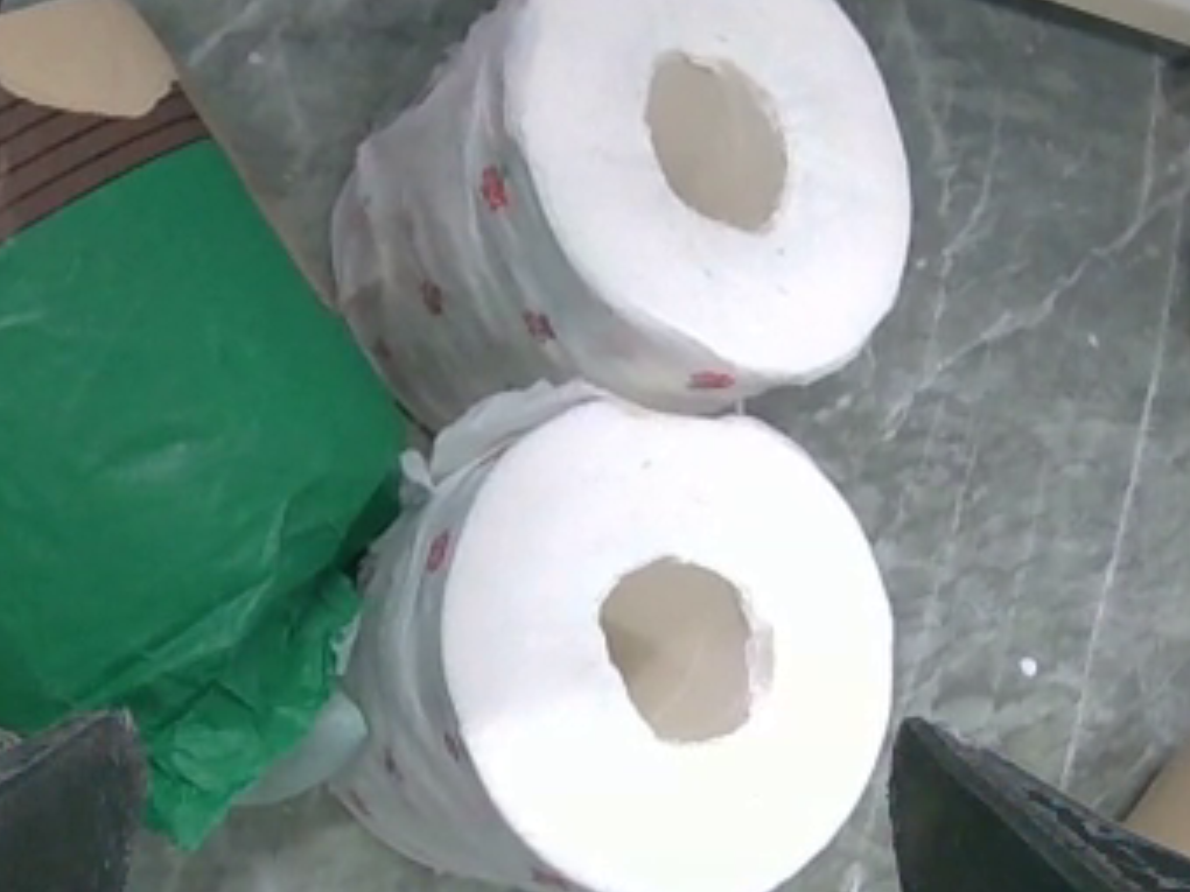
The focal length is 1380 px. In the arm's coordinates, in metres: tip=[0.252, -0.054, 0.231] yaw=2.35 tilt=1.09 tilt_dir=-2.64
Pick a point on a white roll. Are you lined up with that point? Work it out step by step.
White roll: pixel (642, 194)
Going straight down, the gripper lands at: (256, 770)
Error right in the picture ≈ 0.070 m
Error up in the picture ≈ 0.123 m
Picture right, in the arm's axes = (cos(yaw), sin(yaw)) = (cos(2.35), sin(2.35)) = (-0.703, 0.711)
Picture up, in the arm's axes = (-sin(yaw), cos(yaw)) = (-0.711, -0.703)
Move = error right * picture right + error up * picture up = 0.070 * (-0.703, 0.711) + 0.123 * (-0.711, -0.703) = (-0.137, -0.037) m
New position = tip + move = (0.252, -0.054) + (-0.137, -0.037) = (0.115, -0.091) m
Length of the move = sqrt((-0.137)^2 + (-0.037)^2) = 0.142 m
Lined up (within 0.02 m)? 0.142 >= 0.02, so no
